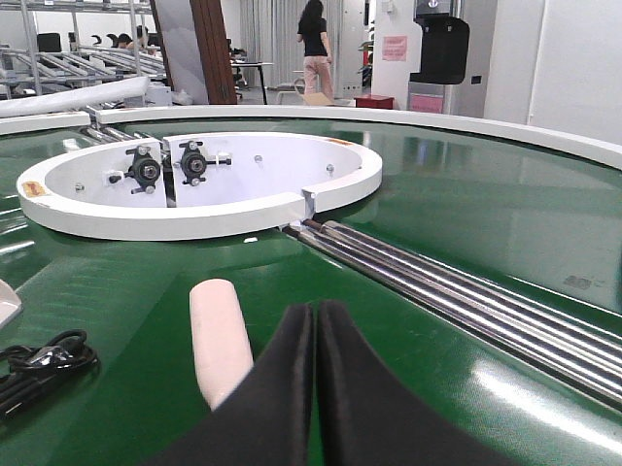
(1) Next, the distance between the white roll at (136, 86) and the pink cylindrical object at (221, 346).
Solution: My estimate is 181.8 cm.
